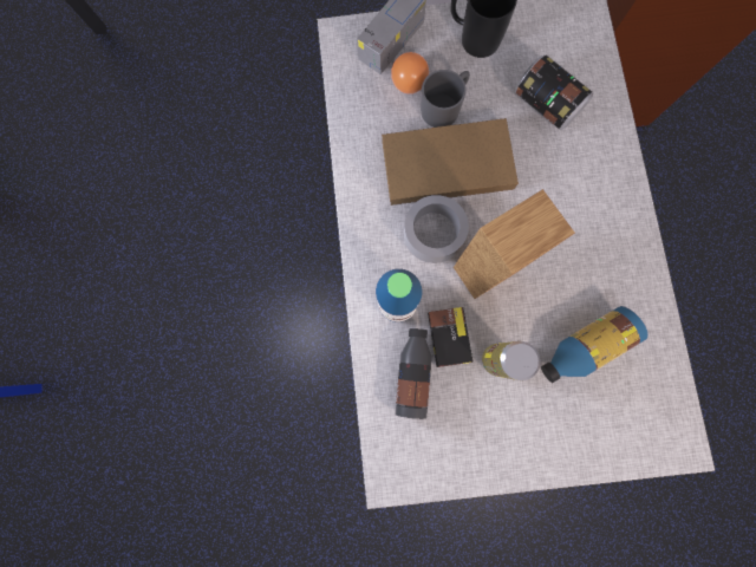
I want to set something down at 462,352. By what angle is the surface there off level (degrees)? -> Roughly 0 deg.
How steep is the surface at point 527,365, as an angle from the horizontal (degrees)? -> Roughly 0 deg.
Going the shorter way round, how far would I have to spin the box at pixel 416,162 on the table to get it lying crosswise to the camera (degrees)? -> Roughly 7 deg.
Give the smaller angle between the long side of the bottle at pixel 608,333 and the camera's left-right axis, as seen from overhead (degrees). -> Roughly 30 deg.
